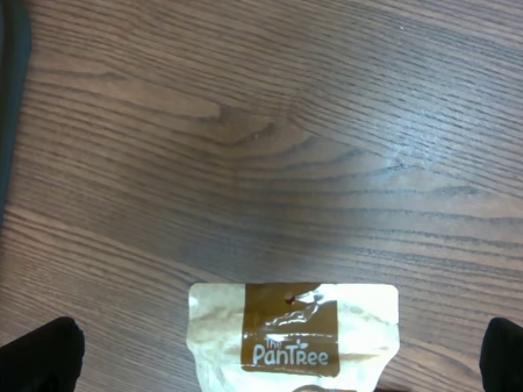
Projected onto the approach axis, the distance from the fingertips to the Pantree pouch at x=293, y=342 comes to 129mm.
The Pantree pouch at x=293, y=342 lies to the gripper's right.
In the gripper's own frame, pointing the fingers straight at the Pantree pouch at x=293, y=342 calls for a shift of 13mm right and 135mm down.
